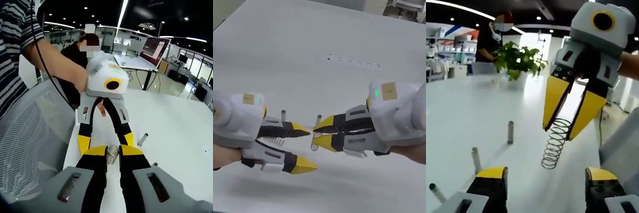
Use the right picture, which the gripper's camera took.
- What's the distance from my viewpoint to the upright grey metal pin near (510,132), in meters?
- 0.281 m
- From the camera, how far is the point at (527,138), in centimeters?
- 32.0 cm
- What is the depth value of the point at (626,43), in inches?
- 4.3 in
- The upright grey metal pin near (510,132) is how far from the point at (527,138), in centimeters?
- 6.0 cm
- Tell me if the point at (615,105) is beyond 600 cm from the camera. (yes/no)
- No
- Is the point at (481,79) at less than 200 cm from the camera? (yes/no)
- Yes
